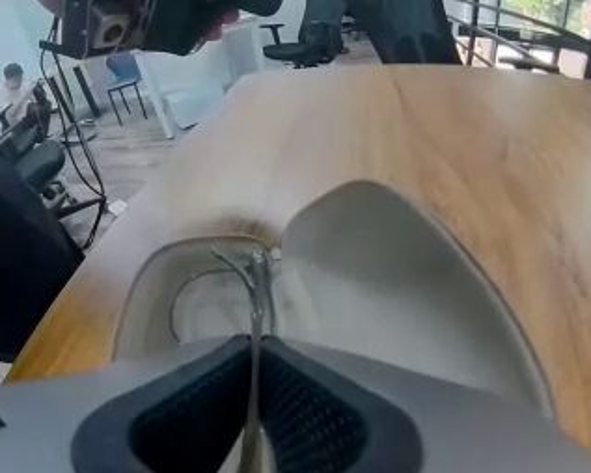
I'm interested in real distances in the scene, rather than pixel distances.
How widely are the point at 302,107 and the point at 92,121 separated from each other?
3864 mm

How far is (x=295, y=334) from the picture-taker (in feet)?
0.49

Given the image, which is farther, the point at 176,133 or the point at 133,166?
the point at 176,133

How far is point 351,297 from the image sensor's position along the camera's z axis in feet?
0.49

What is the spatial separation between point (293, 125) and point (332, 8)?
232.3 cm

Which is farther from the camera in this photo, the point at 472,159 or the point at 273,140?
the point at 273,140

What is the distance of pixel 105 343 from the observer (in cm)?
15.1

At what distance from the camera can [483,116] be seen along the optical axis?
0.930 ft

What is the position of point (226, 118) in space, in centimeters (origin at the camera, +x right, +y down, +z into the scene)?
(-9.1, -15.9, 35.0)

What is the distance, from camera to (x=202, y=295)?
0.519 feet

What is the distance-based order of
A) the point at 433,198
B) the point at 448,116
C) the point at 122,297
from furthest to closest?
the point at 448,116, the point at 433,198, the point at 122,297

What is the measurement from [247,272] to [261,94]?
334 millimetres

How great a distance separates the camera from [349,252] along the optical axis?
0.15 metres

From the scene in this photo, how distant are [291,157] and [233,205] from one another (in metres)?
0.08

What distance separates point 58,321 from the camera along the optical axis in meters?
0.16

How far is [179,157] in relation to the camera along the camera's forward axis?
0.29 m

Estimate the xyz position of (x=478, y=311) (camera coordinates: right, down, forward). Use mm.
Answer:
(73, 31, 104)
